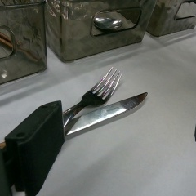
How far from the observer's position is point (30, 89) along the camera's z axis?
0.192 metres

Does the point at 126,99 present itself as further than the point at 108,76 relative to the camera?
No

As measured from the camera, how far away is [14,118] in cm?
16.6

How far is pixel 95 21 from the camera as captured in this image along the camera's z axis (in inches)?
8.24

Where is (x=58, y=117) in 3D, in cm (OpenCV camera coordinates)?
(-1.9, 1.0, 9.0)

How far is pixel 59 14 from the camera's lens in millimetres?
187

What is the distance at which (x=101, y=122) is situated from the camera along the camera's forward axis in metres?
0.176

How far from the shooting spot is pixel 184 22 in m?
0.334

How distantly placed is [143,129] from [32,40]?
0.139 metres

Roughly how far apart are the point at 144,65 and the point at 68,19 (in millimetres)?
122

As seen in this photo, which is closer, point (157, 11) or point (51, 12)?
point (51, 12)

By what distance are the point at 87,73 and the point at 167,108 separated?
0.345ft

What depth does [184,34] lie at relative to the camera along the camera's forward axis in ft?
1.138

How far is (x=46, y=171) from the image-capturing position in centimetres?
7.8

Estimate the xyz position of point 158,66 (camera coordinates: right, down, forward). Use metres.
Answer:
(0.091, -0.047, 0.257)

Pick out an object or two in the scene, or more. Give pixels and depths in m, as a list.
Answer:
- knife [110,113]: 0.183 m
- fork [100,92]: 0.201 m

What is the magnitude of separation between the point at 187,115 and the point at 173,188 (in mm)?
90
